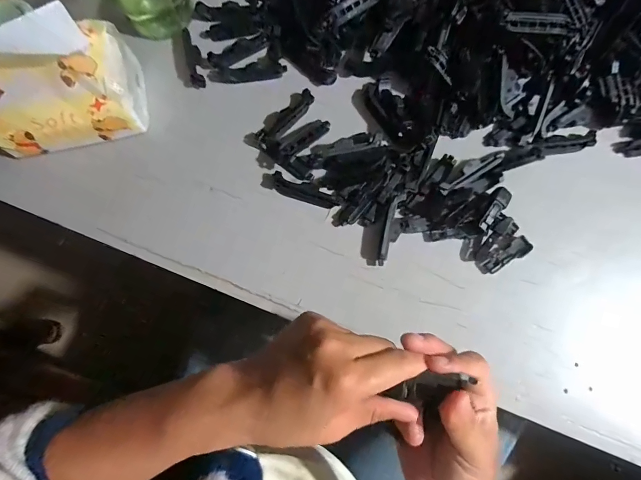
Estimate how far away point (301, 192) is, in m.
0.368
